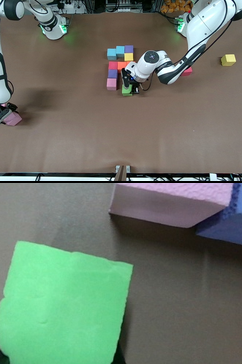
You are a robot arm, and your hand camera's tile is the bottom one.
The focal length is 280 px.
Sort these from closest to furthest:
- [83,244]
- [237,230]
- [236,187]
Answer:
1. [236,187]
2. [237,230]
3. [83,244]

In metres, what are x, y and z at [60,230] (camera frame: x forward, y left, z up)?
(0.204, 0.045, 0.032)

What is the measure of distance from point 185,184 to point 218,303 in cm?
9.7

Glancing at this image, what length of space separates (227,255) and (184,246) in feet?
0.101

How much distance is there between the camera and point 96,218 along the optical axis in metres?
0.207

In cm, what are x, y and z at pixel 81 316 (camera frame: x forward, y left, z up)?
(12.9, 1.8, -1.9)

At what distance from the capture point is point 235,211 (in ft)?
0.513

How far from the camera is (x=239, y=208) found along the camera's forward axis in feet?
0.506

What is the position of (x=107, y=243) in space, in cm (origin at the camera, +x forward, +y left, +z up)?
(20.6, 1.0, 2.2)

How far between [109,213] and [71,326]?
0.347 ft

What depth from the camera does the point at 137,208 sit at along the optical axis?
18.3cm

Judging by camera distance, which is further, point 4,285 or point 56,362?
point 4,285

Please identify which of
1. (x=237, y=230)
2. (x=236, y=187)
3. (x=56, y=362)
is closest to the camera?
(x=56, y=362)

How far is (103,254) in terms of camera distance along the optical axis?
0.206m

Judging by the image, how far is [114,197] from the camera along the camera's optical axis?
17.0cm

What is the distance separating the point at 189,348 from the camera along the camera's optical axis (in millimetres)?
208

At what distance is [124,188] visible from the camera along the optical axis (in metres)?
0.151

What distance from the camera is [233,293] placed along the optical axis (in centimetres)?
21.2

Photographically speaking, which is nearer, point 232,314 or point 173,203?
point 173,203

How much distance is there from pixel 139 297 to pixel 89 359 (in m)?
0.087

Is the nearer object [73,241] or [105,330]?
[105,330]

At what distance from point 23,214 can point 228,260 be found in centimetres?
15.3

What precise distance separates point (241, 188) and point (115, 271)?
81mm
